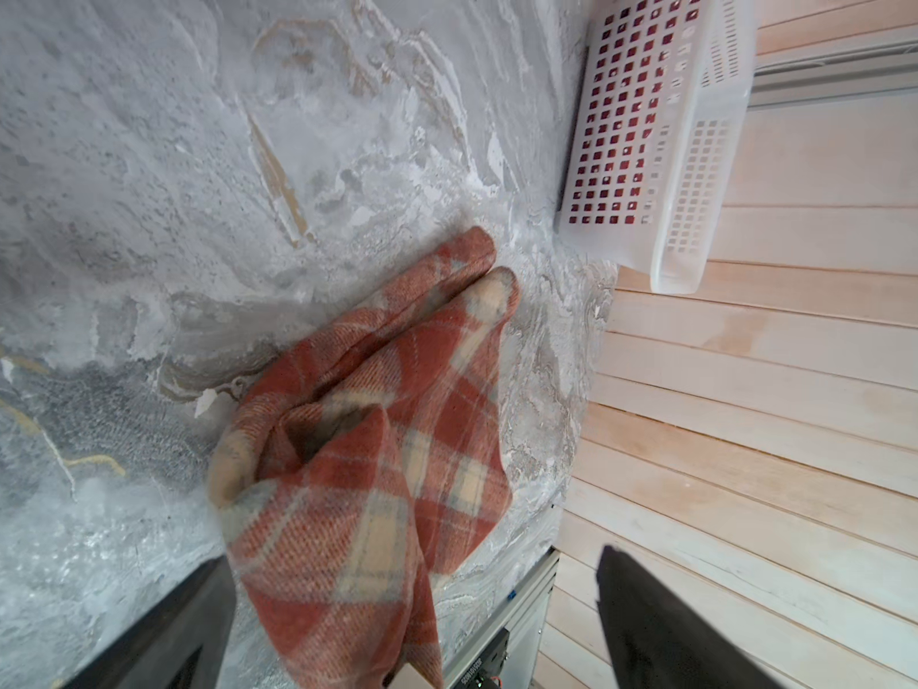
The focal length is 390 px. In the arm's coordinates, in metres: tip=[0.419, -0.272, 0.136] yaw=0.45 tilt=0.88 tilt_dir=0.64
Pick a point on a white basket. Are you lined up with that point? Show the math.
White basket: at (659, 113)
Going straight down, the gripper lands at: (206, 418)
Gap right in the image ≈ 0.321 m
Gap up in the image ≈ 0.146 m
Image right, in the arm's axes = (cos(yaw), sin(yaw)) = (cos(0.45), sin(0.45)) = (0.900, 0.435)
Image up, in the arm's axes = (-sin(yaw), cos(yaw)) = (-0.435, 0.900)
Move = gap right * image right + gap up * image up = 0.321 * (0.900, 0.435) + 0.146 * (-0.435, 0.900) = (0.225, 0.271) m
Target = tip + move = (0.419, -0.272) + (0.225, 0.271) = (0.644, -0.001) m
Length of the move = sqrt(0.225^2 + 0.271^2) = 0.352 m
Lined up (within 0.02 m)? 0.352 >= 0.02, so no
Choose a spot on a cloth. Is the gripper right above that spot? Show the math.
Cloth: at (361, 491)
Going straight down, the gripper lands at: (206, 418)
Gap right in the image ≈ 0.035 m
Gap up in the image ≈ -0.027 m
Image right, in the arm's axes = (cos(yaw), sin(yaw)) = (cos(0.45), sin(0.45)) = (0.900, 0.435)
Image up, in the arm's axes = (-sin(yaw), cos(yaw)) = (-0.435, 0.900)
Move = gap right * image right + gap up * image up = 0.035 * (0.900, 0.435) + (-0.027) * (-0.435, 0.900) = (0.043, -0.009) m
Target = tip + move = (0.419, -0.272) + (0.043, -0.009) = (0.462, -0.281) m
Length of the move = sqrt(0.043^2 + (-0.009)^2) = 0.044 m
Lined up (within 0.02 m)? 0.044 >= 0.02, so no
